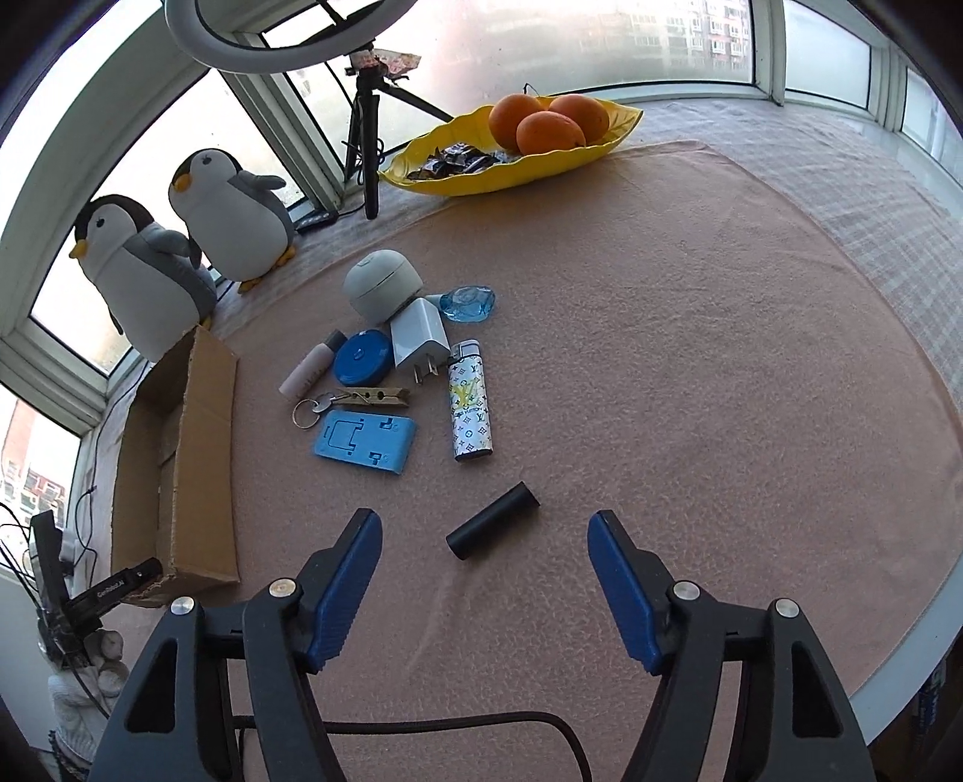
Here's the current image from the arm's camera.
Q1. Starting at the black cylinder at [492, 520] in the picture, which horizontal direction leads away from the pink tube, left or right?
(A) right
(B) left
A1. A

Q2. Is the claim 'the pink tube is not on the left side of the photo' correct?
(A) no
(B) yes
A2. A

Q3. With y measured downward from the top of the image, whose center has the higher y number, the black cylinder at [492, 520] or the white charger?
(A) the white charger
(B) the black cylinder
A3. B

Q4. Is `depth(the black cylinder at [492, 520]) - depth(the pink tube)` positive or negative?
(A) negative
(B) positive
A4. A

